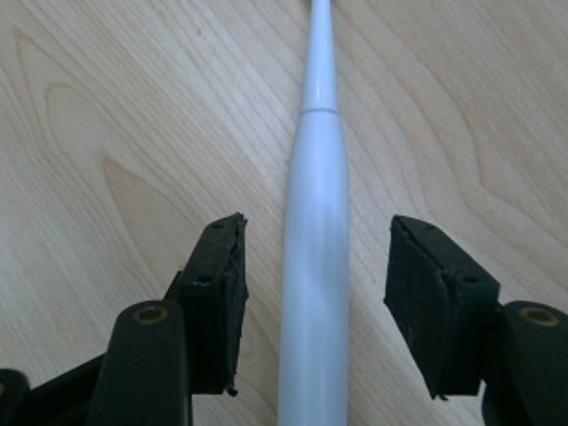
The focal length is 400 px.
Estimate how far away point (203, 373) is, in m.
0.075
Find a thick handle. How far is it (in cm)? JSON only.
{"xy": [316, 277], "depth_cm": 14.4}
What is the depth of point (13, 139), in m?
0.172
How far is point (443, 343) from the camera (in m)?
0.072
